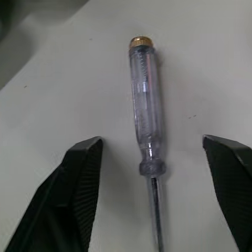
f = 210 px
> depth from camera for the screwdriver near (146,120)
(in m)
It's about 0.098 m away.
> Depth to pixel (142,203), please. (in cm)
Somewhere near 9.7 cm.
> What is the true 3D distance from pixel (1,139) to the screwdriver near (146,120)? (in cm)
My estimate is 7.4 cm.
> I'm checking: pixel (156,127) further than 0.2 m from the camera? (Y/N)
N
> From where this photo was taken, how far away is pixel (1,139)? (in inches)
It's roughly 4.2 in from the lens.
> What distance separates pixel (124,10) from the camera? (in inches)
4.6 in, roughly.
